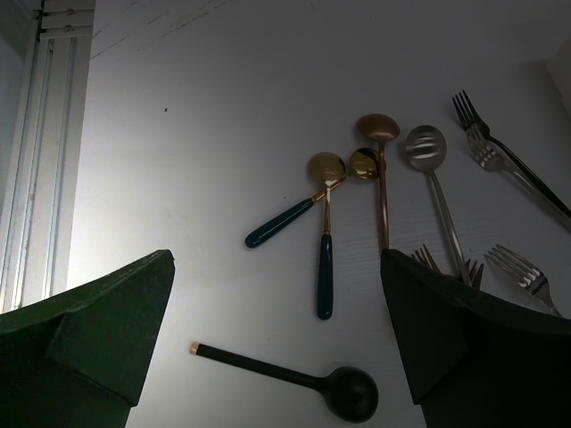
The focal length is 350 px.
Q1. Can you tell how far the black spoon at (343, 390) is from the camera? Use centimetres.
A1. The black spoon at (343, 390) sits about 30.2 centimetres away.

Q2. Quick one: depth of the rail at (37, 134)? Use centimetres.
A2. That's 42.0 centimetres.

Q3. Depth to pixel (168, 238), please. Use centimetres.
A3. 36.3 centimetres or so.

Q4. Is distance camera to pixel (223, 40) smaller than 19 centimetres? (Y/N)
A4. N

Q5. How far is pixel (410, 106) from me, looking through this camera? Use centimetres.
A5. Estimated at 42.0 centimetres.

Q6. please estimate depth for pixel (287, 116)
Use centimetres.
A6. 41.3 centimetres from the camera.

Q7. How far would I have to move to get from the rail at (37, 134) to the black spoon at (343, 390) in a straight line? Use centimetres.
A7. The distance is about 45.1 centimetres.

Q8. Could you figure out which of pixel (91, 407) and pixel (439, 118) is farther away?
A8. Pixel (439, 118) is further away.

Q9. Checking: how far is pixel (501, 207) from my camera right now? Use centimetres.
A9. Pixel (501, 207) sits about 38.0 centimetres away.

